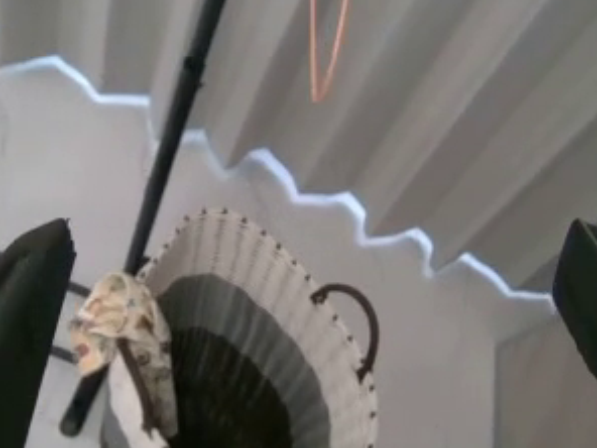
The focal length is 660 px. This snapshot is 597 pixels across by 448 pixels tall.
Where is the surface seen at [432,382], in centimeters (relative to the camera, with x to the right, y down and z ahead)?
(31.1, 37.0, 151.6)

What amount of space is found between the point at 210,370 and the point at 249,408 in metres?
0.10

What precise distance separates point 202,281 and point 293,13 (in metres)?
0.56

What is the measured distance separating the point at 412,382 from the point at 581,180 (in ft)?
1.91

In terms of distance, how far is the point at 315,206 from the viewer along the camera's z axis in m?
1.68

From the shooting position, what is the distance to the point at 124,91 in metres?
1.62

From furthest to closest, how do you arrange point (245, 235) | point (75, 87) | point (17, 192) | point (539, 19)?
point (75, 87) → point (17, 192) → point (539, 19) → point (245, 235)

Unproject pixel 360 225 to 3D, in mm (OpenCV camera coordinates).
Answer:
(156, 4, 1697)

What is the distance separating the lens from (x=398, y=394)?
1.47 metres

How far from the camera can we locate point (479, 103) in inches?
53.04

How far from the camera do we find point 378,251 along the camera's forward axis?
1678 millimetres

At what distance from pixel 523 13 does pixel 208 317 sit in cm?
79.5

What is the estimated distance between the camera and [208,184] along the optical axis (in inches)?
62.82

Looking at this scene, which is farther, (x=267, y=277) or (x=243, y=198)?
(x=243, y=198)

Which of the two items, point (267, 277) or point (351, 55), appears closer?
point (267, 277)

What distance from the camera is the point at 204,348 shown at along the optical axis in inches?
47.44

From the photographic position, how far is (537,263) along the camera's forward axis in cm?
165.0

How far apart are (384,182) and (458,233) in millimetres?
225

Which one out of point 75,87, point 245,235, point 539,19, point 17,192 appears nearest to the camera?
point 245,235

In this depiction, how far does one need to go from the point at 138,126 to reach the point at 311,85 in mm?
467

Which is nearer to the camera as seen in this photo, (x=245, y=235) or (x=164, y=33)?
(x=245, y=235)

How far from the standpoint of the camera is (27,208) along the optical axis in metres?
1.38

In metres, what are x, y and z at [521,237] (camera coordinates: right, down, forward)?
(0.541, 0.033, 1.612)
